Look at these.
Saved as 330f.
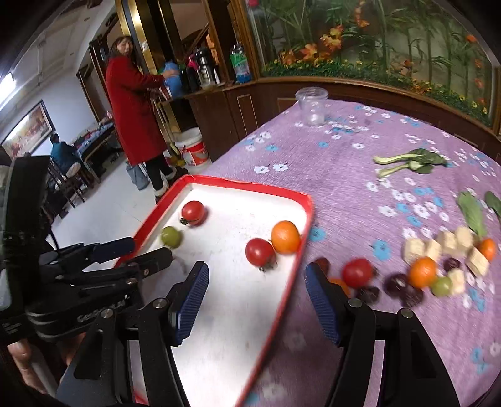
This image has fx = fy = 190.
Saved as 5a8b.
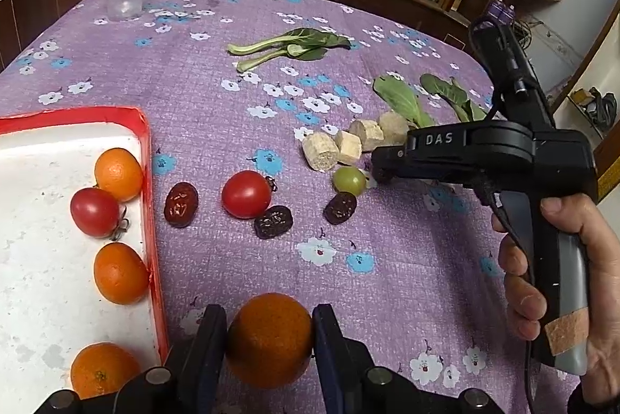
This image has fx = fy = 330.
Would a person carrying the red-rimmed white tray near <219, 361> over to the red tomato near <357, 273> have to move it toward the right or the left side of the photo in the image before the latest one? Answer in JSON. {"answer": "right"}
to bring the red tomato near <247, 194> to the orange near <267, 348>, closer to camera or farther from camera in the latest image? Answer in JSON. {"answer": "closer"}
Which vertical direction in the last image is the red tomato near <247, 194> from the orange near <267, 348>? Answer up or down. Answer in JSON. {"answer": "up"}
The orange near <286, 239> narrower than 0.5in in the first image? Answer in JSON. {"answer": false}
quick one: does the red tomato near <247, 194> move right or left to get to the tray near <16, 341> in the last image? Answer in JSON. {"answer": "left"}
